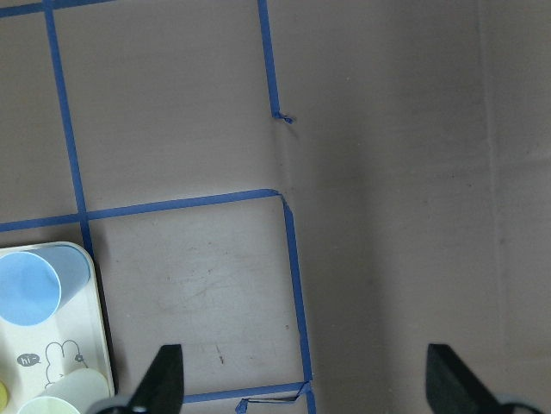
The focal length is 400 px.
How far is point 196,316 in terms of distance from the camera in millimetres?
481

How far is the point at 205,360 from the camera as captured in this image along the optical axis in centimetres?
48.6

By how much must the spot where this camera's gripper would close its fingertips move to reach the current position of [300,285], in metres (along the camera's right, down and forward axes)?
(0.014, 0.034, 0.315)

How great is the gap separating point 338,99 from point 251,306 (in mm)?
262

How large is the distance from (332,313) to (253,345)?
103 mm

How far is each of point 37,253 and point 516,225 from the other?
526 mm

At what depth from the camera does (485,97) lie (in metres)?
0.45

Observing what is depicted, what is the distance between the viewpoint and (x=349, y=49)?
1.471ft

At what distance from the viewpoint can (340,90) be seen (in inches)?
17.82

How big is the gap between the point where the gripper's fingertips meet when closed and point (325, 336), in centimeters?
33.8

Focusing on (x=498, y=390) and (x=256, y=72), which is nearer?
(x=256, y=72)

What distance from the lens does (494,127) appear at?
0.46 metres

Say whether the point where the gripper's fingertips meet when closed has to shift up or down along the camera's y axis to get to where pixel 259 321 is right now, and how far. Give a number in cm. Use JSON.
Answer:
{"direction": "down", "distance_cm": 7.8}

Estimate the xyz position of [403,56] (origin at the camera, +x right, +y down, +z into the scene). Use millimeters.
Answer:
(141, -171, 449)

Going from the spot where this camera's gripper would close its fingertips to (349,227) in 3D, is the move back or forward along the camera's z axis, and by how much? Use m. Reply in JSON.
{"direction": "forward", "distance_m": 0.308}

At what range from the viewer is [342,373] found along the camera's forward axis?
486 millimetres

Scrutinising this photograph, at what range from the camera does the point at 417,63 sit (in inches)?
17.69

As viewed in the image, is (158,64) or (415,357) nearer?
(158,64)

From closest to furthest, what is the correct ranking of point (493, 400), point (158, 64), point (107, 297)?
point (493, 400), point (158, 64), point (107, 297)

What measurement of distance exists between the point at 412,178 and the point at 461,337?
20.1 cm

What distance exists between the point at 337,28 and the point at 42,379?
54.7 centimetres

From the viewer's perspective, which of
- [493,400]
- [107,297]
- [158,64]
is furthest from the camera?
[107,297]

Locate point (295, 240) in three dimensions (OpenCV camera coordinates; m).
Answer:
(0.021, 0.037, 0.470)

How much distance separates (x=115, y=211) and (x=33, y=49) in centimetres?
20.4

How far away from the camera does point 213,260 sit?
47.4 centimetres

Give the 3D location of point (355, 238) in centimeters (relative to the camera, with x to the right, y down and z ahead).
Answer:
(9.2, 3.5, 46.9)
